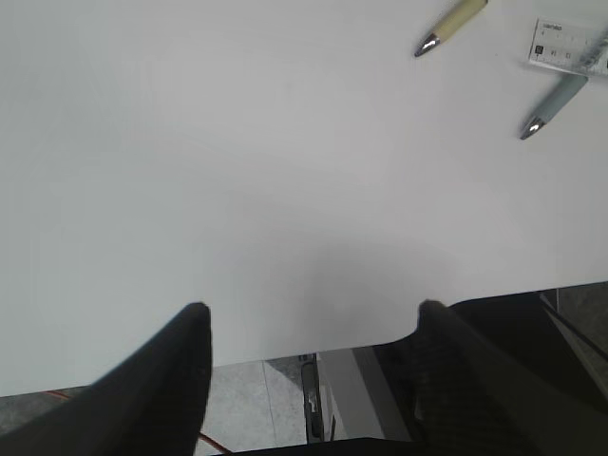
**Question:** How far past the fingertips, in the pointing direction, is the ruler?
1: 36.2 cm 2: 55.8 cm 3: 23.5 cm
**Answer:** 3

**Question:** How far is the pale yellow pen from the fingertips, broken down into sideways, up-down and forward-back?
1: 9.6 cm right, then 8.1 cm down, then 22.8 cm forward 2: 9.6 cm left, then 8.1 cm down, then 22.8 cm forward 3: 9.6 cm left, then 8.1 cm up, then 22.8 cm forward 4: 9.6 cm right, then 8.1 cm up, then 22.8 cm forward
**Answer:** 4

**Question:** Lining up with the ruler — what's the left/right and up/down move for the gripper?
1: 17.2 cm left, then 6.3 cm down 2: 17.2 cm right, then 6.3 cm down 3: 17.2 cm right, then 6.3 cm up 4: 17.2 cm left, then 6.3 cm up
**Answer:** 3

